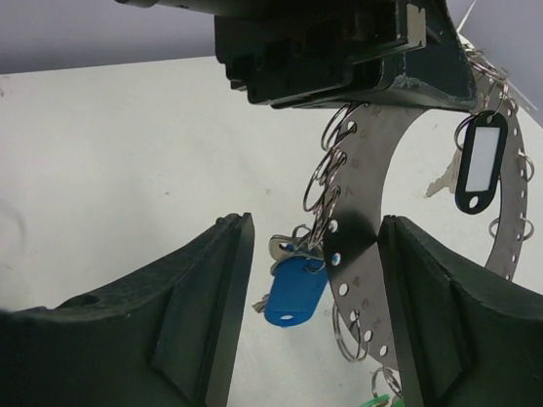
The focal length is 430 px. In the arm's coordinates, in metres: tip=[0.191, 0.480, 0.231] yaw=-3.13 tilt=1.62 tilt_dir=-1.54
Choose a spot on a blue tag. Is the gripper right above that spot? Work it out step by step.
Blue tag: pixel (300, 277)
Going straight down, the gripper lands at: (315, 224)
Error right in the image ≈ -0.002 m
Error up in the image ≈ -0.015 m
Image right, in the arm's axes = (cos(yaw), sin(yaw)) = (cos(-3.13), sin(-3.13)) = (-1.000, -0.012)
Image up, in the arm's axes = (-sin(yaw), cos(yaw)) = (0.012, -1.000)
Move = error right × image right + error up × image up = -0.002 × (-1.000, -0.012) + (-0.015) × (0.012, -1.000) = (0.002, 0.015) m
Goal = tip + move = (0.191, 0.480) + (0.002, 0.015) = (0.193, 0.495) m
Length of the move = √(0.002² + 0.015²) = 0.015 m
Lined up (within 0.02 m)? 0.015 < 0.02, so yes
